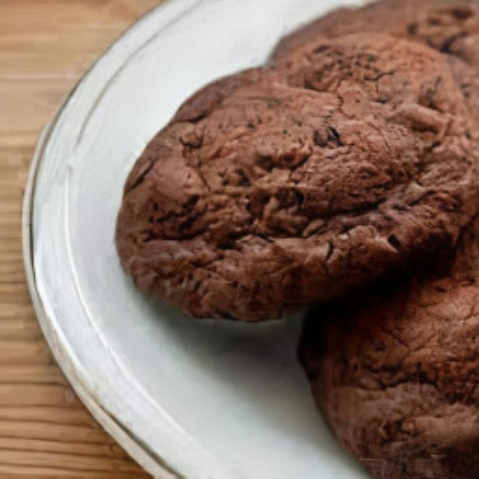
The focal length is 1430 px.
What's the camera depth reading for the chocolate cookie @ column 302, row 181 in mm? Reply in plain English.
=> About 301 millimetres.
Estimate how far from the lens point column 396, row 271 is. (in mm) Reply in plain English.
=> It's 307 millimetres away.
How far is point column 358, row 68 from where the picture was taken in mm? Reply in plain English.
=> It's roughly 320 millimetres from the lens.
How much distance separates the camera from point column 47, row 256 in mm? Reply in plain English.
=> 347 millimetres, roughly.
